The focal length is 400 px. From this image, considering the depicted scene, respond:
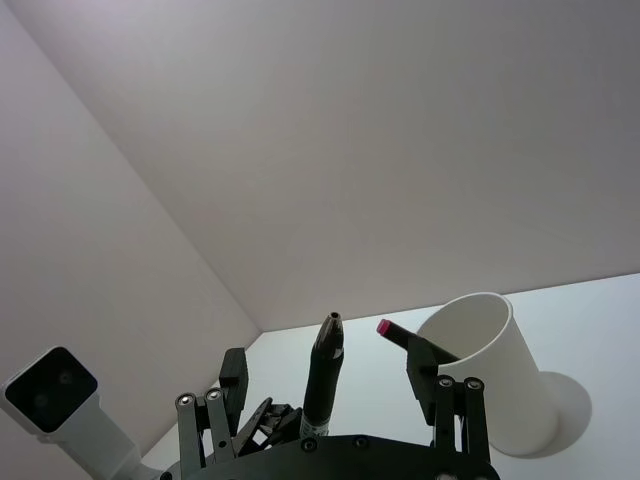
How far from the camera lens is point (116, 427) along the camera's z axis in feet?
0.908

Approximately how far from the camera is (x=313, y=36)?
1.538 feet

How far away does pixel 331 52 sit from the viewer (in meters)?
0.470

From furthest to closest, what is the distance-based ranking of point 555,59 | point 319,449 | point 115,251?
point 115,251 → point 555,59 → point 319,449

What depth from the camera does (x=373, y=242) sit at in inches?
23.93

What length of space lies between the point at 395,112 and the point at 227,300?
1.978 ft

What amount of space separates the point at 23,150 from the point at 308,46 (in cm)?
56.2

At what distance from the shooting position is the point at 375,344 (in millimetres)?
617

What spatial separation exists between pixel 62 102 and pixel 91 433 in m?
0.724

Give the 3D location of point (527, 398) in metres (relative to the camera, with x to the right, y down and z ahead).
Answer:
(0.162, 0.123, 0.302)

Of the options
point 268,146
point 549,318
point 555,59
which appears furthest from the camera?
point 268,146

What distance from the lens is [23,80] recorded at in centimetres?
72.1

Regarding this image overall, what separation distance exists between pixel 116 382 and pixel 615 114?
82.1 cm

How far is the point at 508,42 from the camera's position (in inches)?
14.35

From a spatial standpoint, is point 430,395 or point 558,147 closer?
point 430,395

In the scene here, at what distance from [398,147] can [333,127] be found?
9.5 centimetres

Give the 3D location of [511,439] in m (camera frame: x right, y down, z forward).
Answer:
(0.154, 0.158, 0.310)

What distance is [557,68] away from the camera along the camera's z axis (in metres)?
0.355

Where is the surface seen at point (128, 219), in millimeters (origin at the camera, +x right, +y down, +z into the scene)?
(-383, -42, 795)

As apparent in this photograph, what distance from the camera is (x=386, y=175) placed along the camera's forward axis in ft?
1.727

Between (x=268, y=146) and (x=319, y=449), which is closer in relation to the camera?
(x=319, y=449)

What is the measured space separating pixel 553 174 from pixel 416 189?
0.157m
